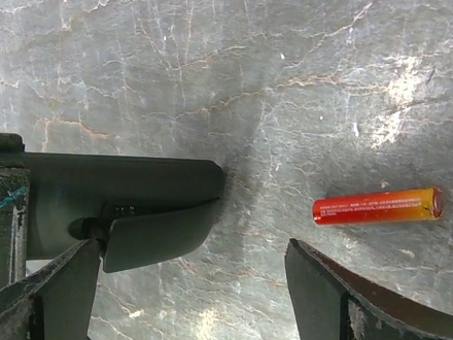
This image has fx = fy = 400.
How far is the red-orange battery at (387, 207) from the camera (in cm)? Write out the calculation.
Actual size ≈ 4.4 cm
Opposite edges: (313, 214), (442, 202)
Size in the image = sqrt((442 - 313)^2 + (214 - 202)^2) = 130 px
Distance = focal length * actual size / size in the image = 400 * 4.4 / 130 = 13.5 cm
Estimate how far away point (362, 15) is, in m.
0.135
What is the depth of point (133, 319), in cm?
28.5
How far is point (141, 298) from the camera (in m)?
0.270
